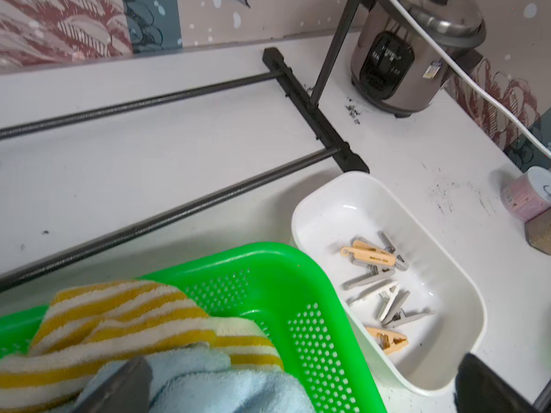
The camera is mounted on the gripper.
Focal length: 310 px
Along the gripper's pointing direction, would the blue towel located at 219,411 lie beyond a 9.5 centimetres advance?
No.
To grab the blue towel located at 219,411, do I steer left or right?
Confirmed: left.
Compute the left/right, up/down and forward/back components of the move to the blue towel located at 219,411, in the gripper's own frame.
You'd move 5.2 centimetres to the left, 11.8 centimetres down and 5.6 centimetres forward.
